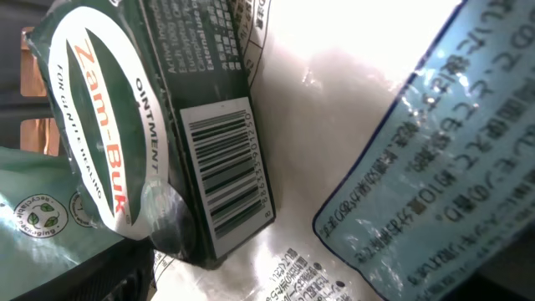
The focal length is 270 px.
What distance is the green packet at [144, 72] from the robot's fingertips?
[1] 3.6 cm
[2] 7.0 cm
[2] 7.0 cm
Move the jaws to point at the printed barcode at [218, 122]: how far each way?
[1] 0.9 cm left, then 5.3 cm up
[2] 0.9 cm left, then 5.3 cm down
[1] 0.9 cm left, then 5.3 cm up
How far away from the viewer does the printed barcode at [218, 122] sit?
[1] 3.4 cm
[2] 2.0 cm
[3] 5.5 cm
[3] 5.5 cm
